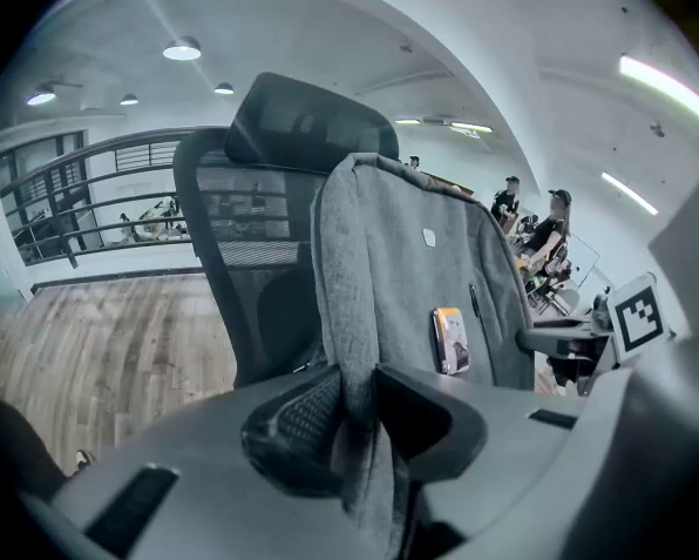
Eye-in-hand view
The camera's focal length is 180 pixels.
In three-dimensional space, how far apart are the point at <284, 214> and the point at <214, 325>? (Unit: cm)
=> 94.0 cm
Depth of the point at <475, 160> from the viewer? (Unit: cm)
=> 350.5 cm
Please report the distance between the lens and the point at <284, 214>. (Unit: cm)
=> 31.5 cm
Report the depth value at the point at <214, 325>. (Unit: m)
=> 0.869 m
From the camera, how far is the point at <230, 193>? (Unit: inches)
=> 9.7 in
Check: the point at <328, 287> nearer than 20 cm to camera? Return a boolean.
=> true
